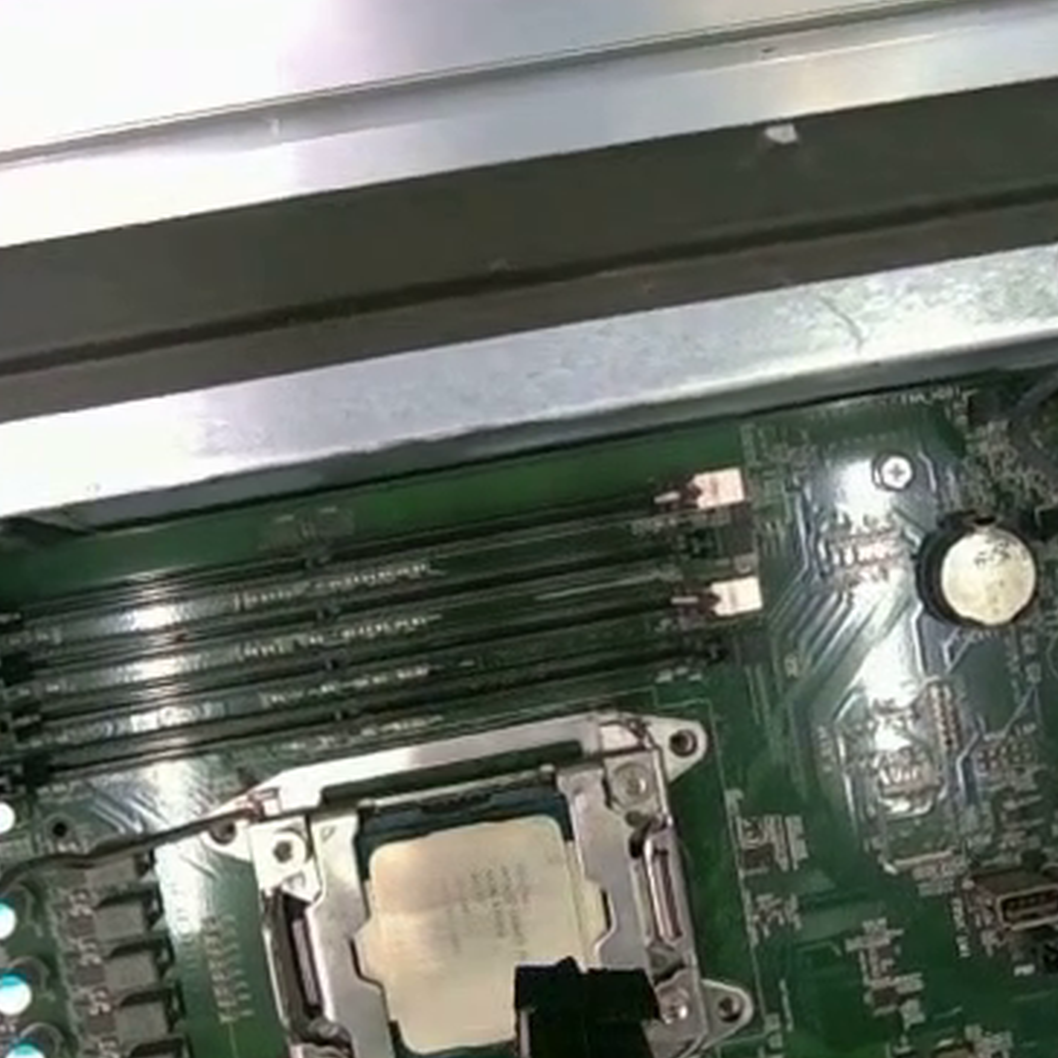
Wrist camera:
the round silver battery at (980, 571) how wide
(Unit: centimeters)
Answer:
Best guess: 2.5 cm.
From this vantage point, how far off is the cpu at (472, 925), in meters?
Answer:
Close to 0.229 m.
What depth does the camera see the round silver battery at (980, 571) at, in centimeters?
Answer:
Depth: 23.5 cm.
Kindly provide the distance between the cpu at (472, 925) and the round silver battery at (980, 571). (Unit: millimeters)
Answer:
Around 126 mm.
